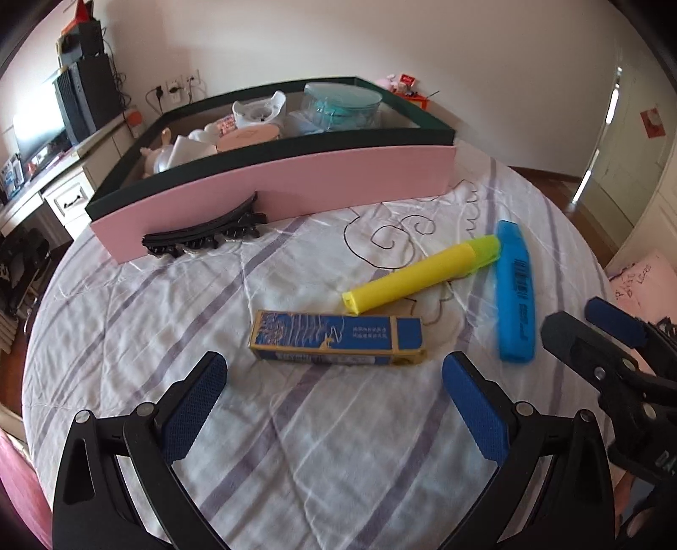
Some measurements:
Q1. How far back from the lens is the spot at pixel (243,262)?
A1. Measured from the camera, the spot at pixel (243,262) is 156 mm away.

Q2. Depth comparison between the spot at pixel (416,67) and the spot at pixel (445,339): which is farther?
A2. Out of the spot at pixel (416,67) and the spot at pixel (445,339), the one further from the camera is the spot at pixel (416,67).

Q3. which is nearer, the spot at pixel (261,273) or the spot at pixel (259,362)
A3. When the spot at pixel (261,273) and the spot at pixel (259,362) are compared by distance to the camera, the closer is the spot at pixel (259,362).

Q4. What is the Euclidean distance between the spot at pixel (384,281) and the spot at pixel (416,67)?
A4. Measured point to point, the spot at pixel (384,281) and the spot at pixel (416,67) are 1462 mm apart.

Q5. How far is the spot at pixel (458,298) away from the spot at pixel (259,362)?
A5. The actual distance between the spot at pixel (458,298) and the spot at pixel (259,362) is close to 111 mm.

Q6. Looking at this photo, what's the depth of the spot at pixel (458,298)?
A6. From the viewpoint of this photo, the spot at pixel (458,298) is 135 mm away.

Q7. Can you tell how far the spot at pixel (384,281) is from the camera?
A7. The distance from the camera to the spot at pixel (384,281) comes out to 125 mm.

